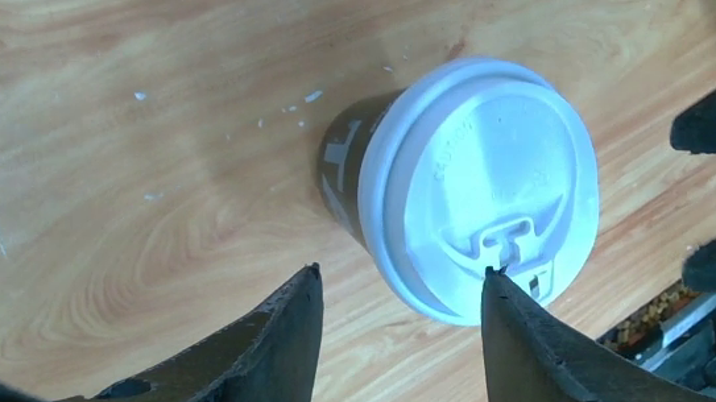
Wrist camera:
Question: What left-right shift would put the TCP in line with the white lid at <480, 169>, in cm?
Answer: Right: 2.4 centimetres.

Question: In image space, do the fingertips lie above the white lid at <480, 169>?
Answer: No.

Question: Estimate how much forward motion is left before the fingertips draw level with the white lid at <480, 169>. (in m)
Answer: Roughly 0.041 metres.

